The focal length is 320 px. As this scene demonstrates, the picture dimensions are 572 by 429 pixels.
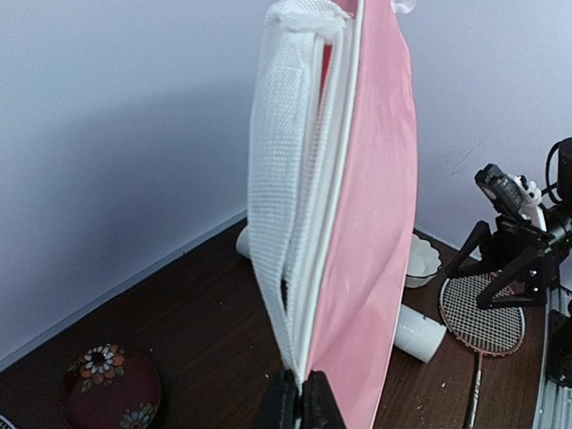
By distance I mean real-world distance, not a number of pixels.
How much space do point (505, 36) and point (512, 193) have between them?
477 millimetres

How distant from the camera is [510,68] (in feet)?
1.648

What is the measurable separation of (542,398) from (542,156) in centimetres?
49.0

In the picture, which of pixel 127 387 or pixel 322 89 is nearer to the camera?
pixel 322 89

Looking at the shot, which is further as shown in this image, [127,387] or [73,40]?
[127,387]

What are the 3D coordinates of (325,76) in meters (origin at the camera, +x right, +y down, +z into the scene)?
(0.011, -0.038, 0.082)

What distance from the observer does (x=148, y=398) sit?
0.348 metres

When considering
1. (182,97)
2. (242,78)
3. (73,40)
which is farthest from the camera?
(242,78)

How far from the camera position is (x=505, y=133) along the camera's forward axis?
1.856ft

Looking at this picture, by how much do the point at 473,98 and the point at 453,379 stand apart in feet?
1.867

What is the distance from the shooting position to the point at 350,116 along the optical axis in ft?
0.265

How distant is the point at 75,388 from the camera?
13.18 inches

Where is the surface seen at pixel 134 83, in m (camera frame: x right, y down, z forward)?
(-0.231, -0.199, 0.416)

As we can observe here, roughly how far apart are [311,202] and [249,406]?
392mm

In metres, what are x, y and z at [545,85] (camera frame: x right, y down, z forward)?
(0.532, -0.273, 0.465)

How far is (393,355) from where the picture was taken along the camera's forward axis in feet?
1.465

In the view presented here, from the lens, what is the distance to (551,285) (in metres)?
0.237

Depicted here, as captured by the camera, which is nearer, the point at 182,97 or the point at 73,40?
the point at 73,40

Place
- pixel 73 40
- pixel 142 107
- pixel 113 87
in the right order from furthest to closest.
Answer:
1. pixel 142 107
2. pixel 113 87
3. pixel 73 40

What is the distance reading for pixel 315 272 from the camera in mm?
80

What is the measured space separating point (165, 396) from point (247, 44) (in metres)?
0.617

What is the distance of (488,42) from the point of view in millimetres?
509

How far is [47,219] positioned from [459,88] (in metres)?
0.820
